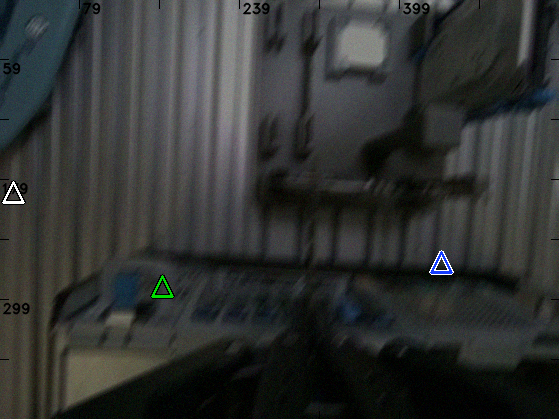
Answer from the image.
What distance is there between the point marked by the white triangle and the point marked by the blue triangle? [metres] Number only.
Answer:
0.47
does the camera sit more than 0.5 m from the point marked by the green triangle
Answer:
no
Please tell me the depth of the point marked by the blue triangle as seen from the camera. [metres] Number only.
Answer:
0.40
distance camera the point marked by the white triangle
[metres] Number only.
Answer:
0.36
